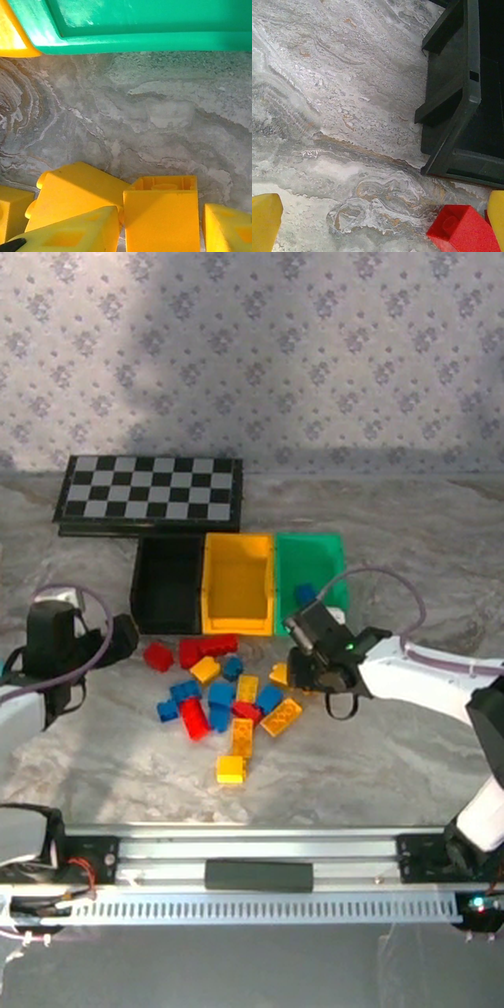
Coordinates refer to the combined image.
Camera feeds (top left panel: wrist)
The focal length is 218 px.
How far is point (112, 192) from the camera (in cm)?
10.9
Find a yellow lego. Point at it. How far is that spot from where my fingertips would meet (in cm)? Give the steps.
Where the fingertips would meet: at (160, 215), depth ≈ 9.3 cm
Yellow lego: at (160, 222), depth ≈ 8.9 cm
Ahead = object depth - fingertip depth = 8.9 - 9.3 = -0.4 cm
Right of the fingertips ≈ 0.0 cm
Down from the fingertips ≈ 0.1 cm
Total distance = √(ahead² + right² + down²) = √((-0.4)² + 0.0² + 0.1²) = 0.4 cm
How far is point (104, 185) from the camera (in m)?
0.11
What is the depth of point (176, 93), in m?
0.12
